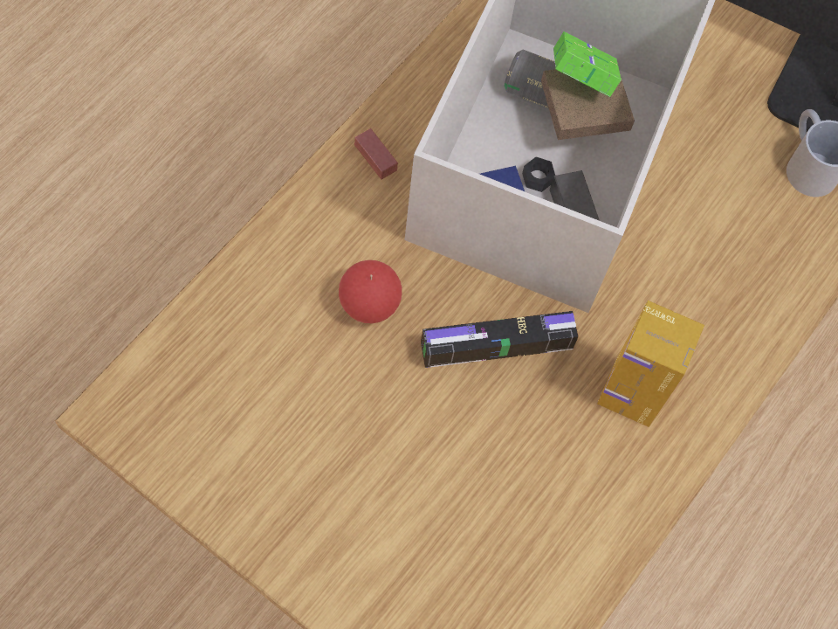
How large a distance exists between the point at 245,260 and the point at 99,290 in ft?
3.074

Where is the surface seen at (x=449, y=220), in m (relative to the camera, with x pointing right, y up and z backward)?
(0.039, 0.117, -1.638)

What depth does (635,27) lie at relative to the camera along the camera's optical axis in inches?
69.60

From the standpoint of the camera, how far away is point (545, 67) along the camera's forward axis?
1.779m

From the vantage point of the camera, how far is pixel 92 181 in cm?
265.1

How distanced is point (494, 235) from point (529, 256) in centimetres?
5.2

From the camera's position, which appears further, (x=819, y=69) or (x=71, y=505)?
(x=71, y=505)

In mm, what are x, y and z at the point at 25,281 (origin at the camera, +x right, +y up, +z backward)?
(-766, 64, -2554)

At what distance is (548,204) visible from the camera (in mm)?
1517

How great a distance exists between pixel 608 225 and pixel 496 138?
342 mm

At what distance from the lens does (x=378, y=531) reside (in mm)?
1574

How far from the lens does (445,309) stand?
1697mm

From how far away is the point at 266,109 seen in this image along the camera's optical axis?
274.4 centimetres

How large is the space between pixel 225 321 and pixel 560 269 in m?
0.430

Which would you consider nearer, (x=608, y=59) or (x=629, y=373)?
(x=629, y=373)

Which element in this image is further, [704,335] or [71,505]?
[71,505]

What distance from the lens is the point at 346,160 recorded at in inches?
69.97

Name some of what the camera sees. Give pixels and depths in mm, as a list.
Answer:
- box (498,339): 1637 mm
